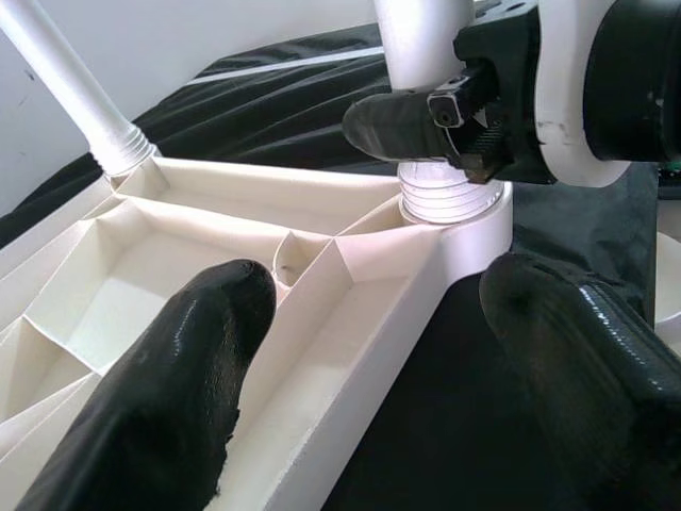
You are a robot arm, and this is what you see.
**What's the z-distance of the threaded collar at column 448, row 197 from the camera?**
184 mm

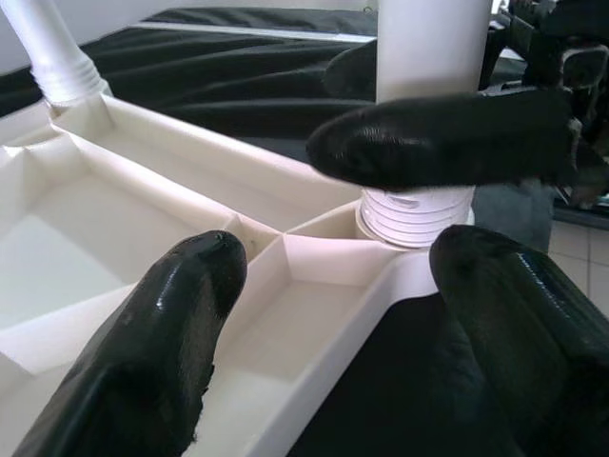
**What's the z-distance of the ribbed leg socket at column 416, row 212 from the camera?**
158 mm

